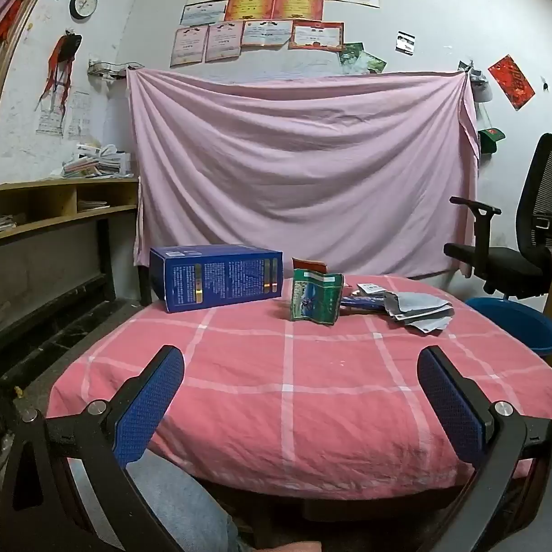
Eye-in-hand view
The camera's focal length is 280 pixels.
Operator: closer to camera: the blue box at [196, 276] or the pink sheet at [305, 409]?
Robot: I'd say the pink sheet.
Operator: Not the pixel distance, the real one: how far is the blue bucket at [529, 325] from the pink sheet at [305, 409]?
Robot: Somewhere around 63.5 centimeters.
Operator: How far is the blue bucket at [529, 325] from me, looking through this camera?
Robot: It's 49.6 centimeters away.
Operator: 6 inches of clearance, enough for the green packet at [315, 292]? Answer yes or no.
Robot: yes
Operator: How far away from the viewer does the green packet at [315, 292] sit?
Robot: About 35.1 centimeters.
